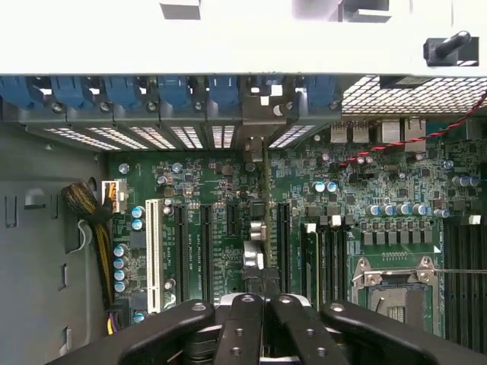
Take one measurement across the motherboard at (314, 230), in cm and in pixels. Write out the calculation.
Real size ~ 27.6 cm
Edges: (113, 221), (444, 236)
Size in the image = sqrt((444 - 113)**2 + (236 - 221)**2) = 331 px
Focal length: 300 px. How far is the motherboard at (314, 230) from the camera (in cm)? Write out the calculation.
Distance = focal length * real size / size in the image = 300 * 27.6 / 331 = 25.0 cm
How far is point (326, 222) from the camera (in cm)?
22.9
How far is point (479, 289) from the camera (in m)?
0.255
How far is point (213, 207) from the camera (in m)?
0.240
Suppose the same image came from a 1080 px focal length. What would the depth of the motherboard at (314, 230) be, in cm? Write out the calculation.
Distance = focal length * real size / size in the image = 1080 * 27.6 / 331 = 90.1 cm
